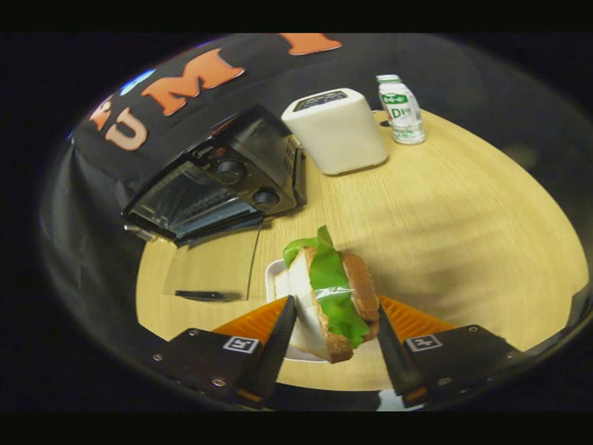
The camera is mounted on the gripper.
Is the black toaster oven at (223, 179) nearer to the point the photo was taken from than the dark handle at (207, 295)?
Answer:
Yep.
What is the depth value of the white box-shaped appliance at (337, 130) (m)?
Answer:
0.250 m.
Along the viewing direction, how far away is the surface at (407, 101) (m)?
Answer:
0.236 m.
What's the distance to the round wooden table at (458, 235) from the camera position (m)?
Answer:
0.175 m.
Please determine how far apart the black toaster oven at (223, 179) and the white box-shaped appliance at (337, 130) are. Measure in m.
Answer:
0.168 m.
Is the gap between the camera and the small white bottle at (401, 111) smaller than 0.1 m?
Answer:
Nope.
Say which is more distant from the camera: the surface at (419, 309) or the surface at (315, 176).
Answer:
The surface at (315, 176).
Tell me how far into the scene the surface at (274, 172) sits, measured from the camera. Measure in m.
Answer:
0.258 m.
